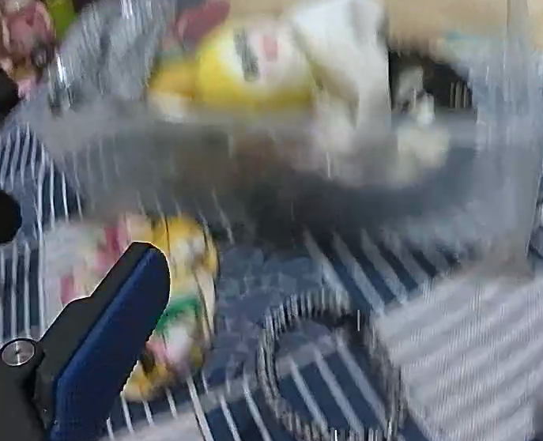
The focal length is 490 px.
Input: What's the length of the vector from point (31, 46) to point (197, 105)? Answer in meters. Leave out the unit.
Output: 1.039
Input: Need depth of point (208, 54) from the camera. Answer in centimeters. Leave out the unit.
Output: 18.6
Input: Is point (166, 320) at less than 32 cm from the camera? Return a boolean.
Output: True
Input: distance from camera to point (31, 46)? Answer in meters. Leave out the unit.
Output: 1.006
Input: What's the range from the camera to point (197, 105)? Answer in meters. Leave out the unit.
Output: 0.191
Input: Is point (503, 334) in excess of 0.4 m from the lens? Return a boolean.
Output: False
